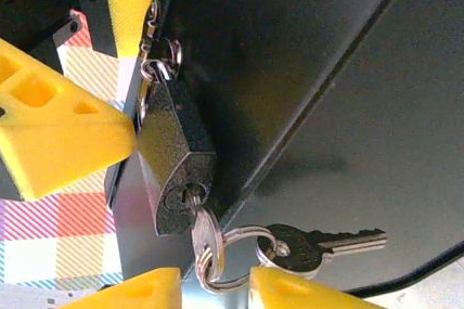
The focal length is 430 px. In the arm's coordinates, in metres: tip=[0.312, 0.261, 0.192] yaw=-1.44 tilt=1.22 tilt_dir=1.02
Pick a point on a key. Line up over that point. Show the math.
Key: pixel (303, 250)
Where the gripper would land: (318, 278)
Error right in the image ~ -0.004 m
Error up in the image ~ 0.006 m
Image right, in the arm's axes = (cos(yaw), sin(yaw)) = (cos(-1.44), sin(-1.44)) = (0.130, -0.991)
Image up, in the arm's axes = (-sin(yaw), cos(yaw)) = (0.991, 0.130)
Move = error right * image right + error up * image up = -0.004 * (0.130, -0.991) + 0.006 * (0.991, 0.130) = (0.005, 0.005) m
Goal = tip + move = (0.312, 0.261) + (0.005, 0.005) = (0.317, 0.266) m
Distance to move = sqrt(0.005**2 + 0.005**2) = 0.007 m
Already lined up (within 0.02 m)? 0.007 < 0.02, so yes
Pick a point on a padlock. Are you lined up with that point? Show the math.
Padlock: pixel (175, 145)
Where the gripper would land: (318, 278)
Error right in the image ~ -0.014 m
Error up in the image ~ 0.033 m
Image right, in the arm's axes = (cos(yaw), sin(yaw)) = (cos(-1.44), sin(-1.44)) = (0.130, -0.991)
Image up, in the arm's axes = (-sin(yaw), cos(yaw)) = (0.991, 0.130)
Move = error right * image right + error up * image up = -0.014 * (0.130, -0.991) + 0.033 * (0.991, 0.130) = (0.031, 0.018) m
Goal = tip + move = (0.312, 0.261) + (0.031, 0.018) = (0.343, 0.279) m
Distance to move = sqrt(0.031**2 + 0.018**2) = 0.036 m
Lined up (within 0.02 m)? 0.036 >= 0.02, so no
